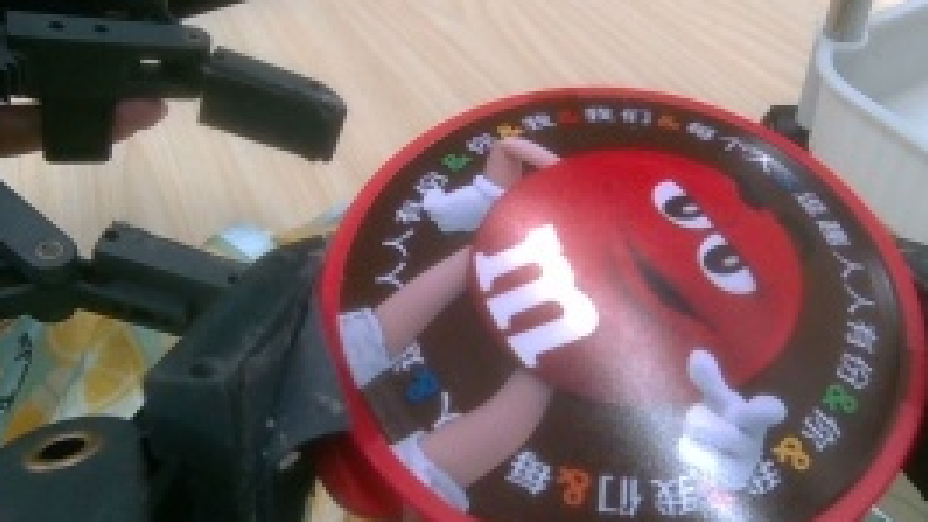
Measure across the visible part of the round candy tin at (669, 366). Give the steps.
Real size ≈ 5.8 cm
Edges: (341, 366), (922, 366)
Apparent size = 922 - 341 = 581 px
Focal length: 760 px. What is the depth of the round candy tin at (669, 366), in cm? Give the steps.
Distance from the camera = focal length * real size / apparent size = 760 * 5.8 / 581 = 7.6 cm
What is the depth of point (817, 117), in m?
0.25
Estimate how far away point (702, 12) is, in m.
0.39
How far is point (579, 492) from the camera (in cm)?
6.7
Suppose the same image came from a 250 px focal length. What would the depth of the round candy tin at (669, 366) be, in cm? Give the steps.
Distance from the camera = focal length * real size / apparent size = 250 * 5.8 / 581 = 2.5 cm
